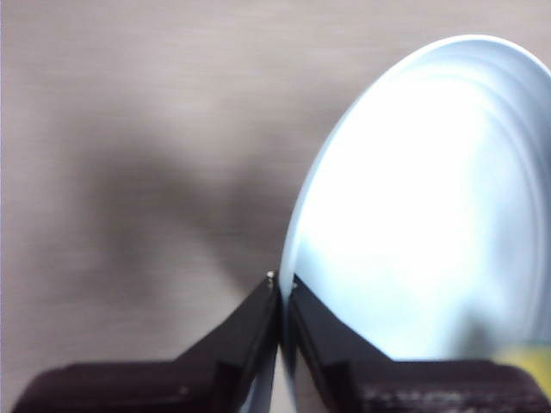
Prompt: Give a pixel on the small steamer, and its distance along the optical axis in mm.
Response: no small steamer visible

Prompt: Point to a plate.
Response: <423, 207>

